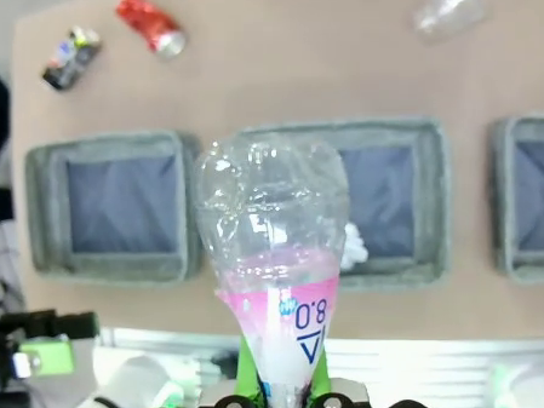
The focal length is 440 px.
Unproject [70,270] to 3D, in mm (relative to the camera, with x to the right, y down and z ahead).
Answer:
(-350, 111, 712)

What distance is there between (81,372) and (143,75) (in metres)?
1.60

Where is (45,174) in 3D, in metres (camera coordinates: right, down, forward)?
(-0.391, -0.057, 0.701)

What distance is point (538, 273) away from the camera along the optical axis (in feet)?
1.73

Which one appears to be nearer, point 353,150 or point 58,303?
point 353,150

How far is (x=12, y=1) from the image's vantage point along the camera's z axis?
1.75 meters

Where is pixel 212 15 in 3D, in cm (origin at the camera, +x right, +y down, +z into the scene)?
(-9.1, -30.0, 65.6)

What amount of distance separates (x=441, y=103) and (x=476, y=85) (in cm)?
6.3

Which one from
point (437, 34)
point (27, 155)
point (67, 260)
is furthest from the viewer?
point (67, 260)

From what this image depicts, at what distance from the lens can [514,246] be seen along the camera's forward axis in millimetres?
582

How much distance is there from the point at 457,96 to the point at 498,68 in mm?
82

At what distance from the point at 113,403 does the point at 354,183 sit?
0.55 m

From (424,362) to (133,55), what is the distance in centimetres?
75.6

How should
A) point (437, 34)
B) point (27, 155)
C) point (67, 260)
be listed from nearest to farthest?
1. point (437, 34)
2. point (27, 155)
3. point (67, 260)

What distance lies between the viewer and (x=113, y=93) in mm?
697

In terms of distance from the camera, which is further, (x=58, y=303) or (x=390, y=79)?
(x=58, y=303)

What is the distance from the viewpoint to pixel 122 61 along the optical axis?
2.264 ft

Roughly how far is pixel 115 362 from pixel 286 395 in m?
0.89

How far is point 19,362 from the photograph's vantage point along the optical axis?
10.36 inches

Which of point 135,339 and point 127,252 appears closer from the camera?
point 127,252

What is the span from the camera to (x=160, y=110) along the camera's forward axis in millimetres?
682

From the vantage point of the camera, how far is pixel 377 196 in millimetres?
621

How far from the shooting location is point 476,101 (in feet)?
1.93
